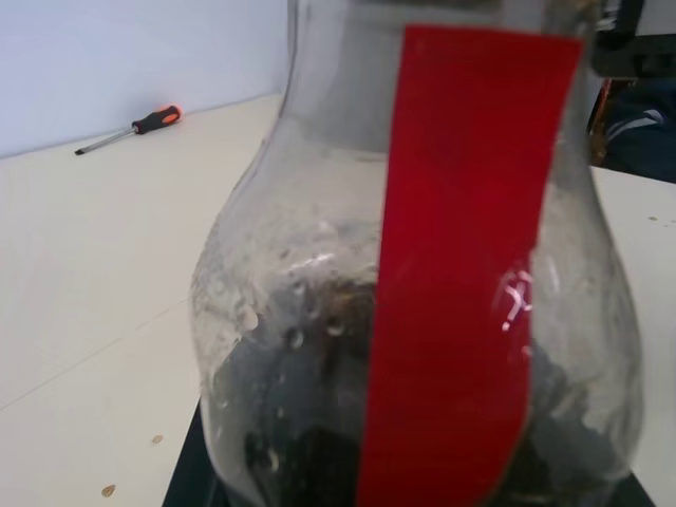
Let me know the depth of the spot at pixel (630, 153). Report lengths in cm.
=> Approximately 89.3 cm.
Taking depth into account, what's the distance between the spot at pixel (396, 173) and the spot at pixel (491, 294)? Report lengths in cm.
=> 3.2 cm
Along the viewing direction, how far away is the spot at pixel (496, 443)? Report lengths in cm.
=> 6.0 cm.
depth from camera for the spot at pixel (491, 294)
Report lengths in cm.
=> About 8.3 cm from the camera.
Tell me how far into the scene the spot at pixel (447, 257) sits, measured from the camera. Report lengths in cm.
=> Maybe 8.4 cm.
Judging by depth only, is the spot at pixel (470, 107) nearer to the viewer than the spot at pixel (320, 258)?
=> Yes.
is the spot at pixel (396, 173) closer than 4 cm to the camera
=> No.
